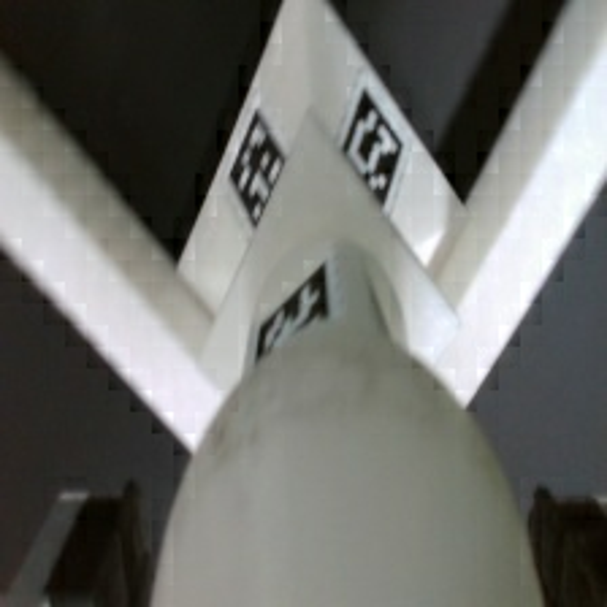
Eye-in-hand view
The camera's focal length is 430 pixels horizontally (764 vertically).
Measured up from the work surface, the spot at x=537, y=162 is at 3 centimeters.
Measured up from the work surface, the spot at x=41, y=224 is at 3 centimeters.
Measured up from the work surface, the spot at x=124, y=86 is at 0 centimeters.
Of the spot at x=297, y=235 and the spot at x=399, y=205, the spot at x=297, y=235 is higher.
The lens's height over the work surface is 18 centimeters.
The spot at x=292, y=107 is 2 centimeters above the work surface.
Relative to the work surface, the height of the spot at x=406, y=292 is 6 centimeters.
